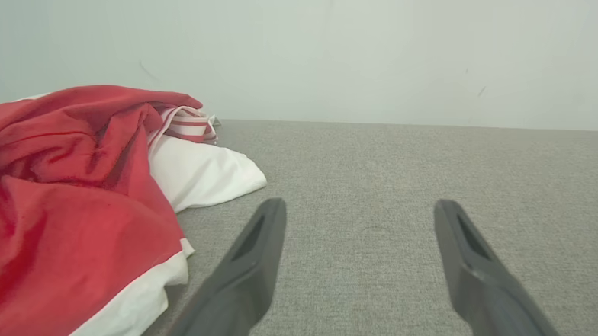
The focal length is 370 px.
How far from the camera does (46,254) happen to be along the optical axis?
0.212 m

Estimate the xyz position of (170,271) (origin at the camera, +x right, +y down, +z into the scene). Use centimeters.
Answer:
(-7.6, 6.2, 22.7)

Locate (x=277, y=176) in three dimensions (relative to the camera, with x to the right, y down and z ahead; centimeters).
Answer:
(-2.0, 0.8, 36.0)

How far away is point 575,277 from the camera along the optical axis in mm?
223

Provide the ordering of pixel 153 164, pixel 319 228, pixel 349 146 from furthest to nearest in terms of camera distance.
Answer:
pixel 349 146 > pixel 153 164 > pixel 319 228

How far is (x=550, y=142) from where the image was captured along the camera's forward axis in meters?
0.408

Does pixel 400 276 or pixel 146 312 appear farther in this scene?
pixel 400 276

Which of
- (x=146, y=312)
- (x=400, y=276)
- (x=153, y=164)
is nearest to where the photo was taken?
(x=146, y=312)

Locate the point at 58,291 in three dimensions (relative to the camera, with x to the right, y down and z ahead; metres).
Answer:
(-0.123, 0.064, 0.198)

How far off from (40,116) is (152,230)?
113 millimetres

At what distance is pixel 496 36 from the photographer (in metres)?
0.601

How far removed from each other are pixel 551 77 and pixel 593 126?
0.456 ft

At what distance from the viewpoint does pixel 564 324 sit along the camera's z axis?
197mm

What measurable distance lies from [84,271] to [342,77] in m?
0.540

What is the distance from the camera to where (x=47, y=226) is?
0.219 meters

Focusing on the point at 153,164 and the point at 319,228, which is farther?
the point at 153,164

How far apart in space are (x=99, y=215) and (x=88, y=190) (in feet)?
0.060

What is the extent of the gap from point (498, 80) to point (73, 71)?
2.489 ft

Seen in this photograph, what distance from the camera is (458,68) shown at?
2.071 feet

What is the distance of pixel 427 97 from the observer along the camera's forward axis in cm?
65.9

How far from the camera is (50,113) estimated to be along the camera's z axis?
267 millimetres

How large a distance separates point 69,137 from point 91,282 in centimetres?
11.0

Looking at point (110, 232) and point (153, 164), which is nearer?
point (110, 232)
